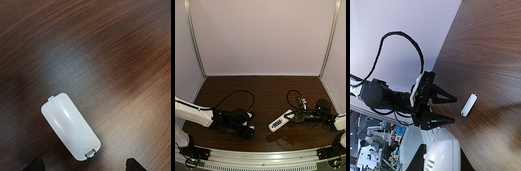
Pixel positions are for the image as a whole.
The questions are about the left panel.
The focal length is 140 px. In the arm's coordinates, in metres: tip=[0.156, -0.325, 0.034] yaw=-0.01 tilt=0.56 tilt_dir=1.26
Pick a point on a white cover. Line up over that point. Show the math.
White cover: at (70, 126)
Where the gripper would land: (80, 157)
Offset right in the picture ≈ -0.008 m
Offset up in the picture ≈ 0.028 m
Picture right, in the arm's axes = (cos(yaw), sin(yaw)) = (cos(-0.01), sin(-0.01)) = (1.000, -0.010)
Picture up, in the arm's axes = (-sin(yaw), cos(yaw)) = (0.010, 1.000)
Move = offset right × picture right + offset up × picture up = -0.008 × (1.000, -0.010) + 0.028 × (0.010, 1.000) = (-0.008, 0.028) m
Goal = tip + move = (0.156, -0.325) + (-0.008, 0.028) = (0.148, -0.297) m
Length of the move = √((-0.008)² + 0.028²) = 0.029 m
Lined up to begin with (within 0.02 m)? 0.029 ≥ 0.02, so no
